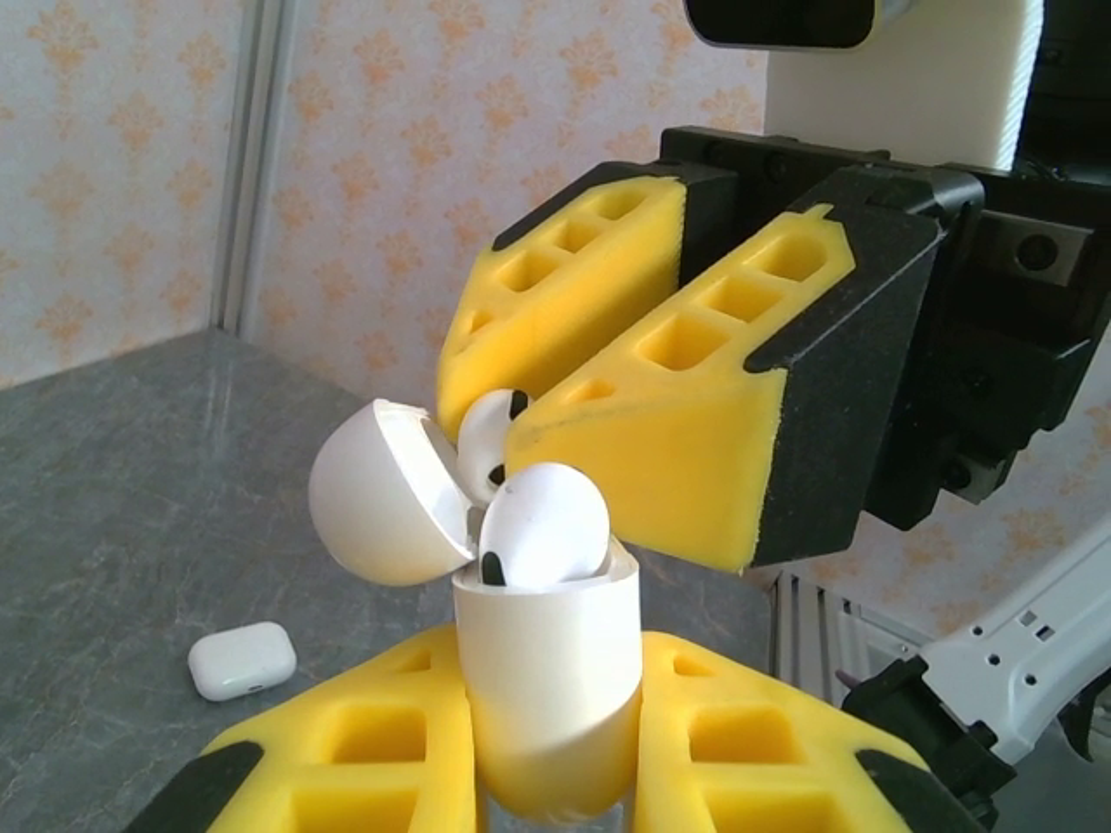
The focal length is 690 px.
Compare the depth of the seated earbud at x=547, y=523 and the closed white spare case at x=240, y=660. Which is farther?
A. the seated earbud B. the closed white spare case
B
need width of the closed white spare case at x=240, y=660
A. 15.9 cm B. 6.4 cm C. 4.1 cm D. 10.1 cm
C
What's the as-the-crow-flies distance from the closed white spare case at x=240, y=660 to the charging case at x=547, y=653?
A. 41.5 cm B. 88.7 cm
A
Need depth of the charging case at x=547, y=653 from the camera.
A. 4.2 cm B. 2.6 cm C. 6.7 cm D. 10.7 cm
C
